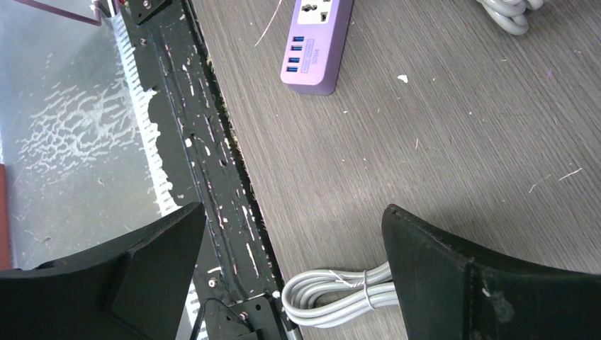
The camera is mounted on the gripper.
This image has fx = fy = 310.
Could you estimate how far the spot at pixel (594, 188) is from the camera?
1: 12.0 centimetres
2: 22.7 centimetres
2

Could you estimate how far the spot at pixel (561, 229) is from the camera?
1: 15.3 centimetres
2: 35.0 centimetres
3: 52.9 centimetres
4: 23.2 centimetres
4

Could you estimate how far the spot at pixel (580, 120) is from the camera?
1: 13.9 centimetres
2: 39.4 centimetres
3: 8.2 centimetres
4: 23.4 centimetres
4

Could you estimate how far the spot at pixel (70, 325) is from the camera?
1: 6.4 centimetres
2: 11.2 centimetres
1

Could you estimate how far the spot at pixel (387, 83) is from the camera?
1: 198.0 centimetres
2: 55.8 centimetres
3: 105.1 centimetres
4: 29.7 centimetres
4

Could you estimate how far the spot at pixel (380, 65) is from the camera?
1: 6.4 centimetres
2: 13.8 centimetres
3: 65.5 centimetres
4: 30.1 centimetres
4

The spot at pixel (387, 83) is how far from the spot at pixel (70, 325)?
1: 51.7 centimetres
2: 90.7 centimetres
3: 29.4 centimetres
3

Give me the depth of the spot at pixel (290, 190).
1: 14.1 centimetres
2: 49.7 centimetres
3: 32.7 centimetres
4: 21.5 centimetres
3

